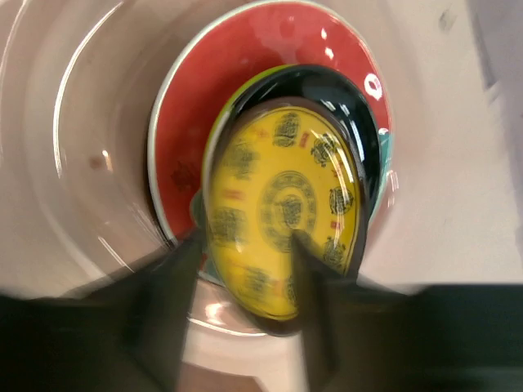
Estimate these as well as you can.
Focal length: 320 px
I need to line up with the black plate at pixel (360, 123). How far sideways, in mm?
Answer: Looks like 79 mm to the right.
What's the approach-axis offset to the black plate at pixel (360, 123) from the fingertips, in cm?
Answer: About 10.6 cm along the axis.
